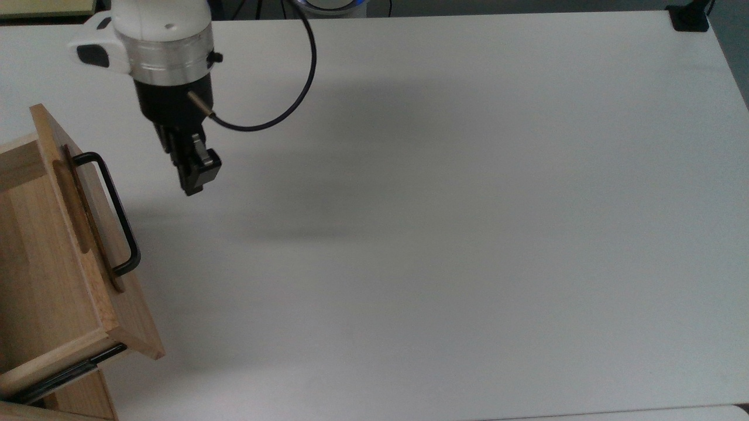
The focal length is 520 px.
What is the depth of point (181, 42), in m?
0.47
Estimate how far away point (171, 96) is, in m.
0.51
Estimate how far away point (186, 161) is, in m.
0.60
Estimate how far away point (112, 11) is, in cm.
45.6
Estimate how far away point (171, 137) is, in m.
0.56
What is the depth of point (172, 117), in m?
0.53
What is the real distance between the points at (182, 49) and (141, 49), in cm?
3.4
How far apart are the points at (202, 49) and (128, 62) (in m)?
0.07
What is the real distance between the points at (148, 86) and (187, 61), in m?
0.06
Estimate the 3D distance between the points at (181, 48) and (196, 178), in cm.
16.0
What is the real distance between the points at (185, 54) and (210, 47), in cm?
3.3
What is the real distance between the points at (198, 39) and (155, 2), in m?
0.05
